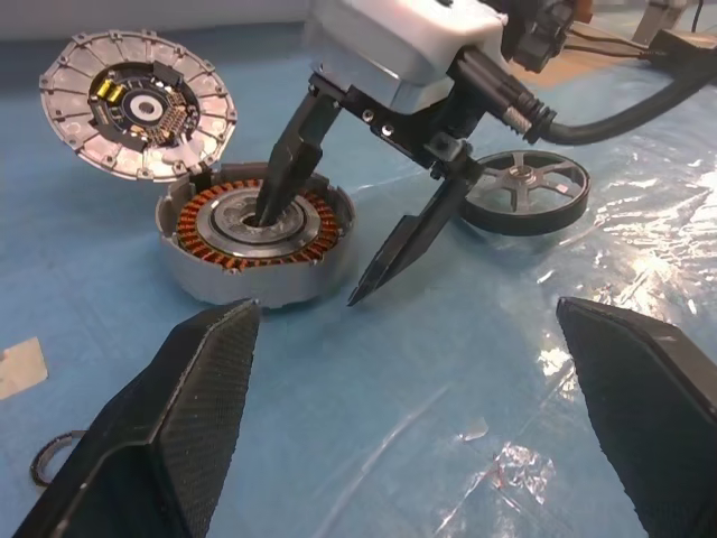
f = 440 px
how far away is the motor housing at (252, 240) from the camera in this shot Around 206 millimeters.
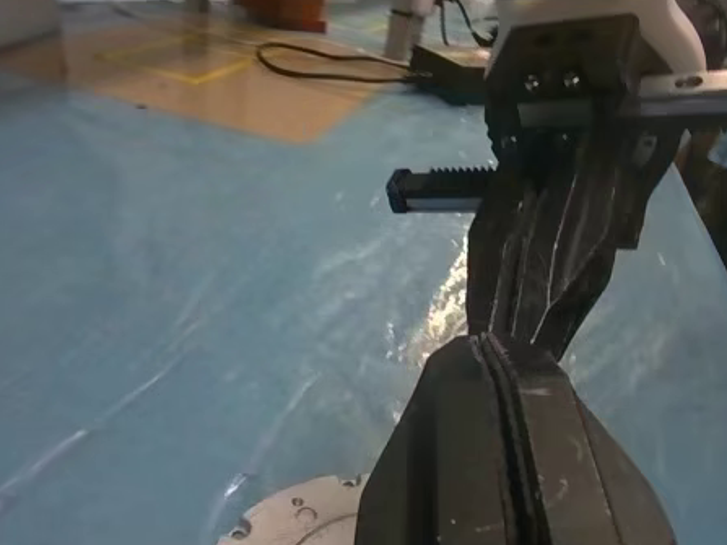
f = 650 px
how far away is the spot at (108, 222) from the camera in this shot Around 380 millimeters.
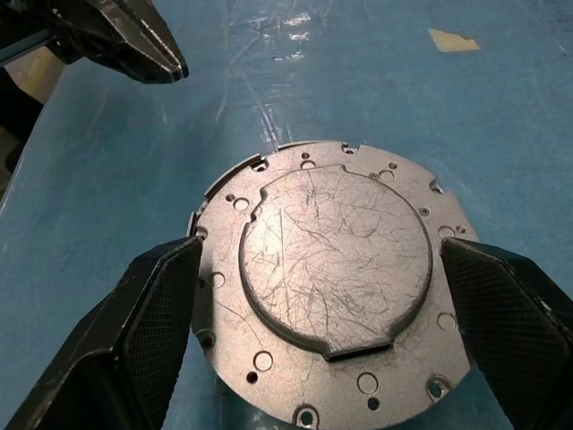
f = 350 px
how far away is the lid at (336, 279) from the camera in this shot Around 95 millimeters.
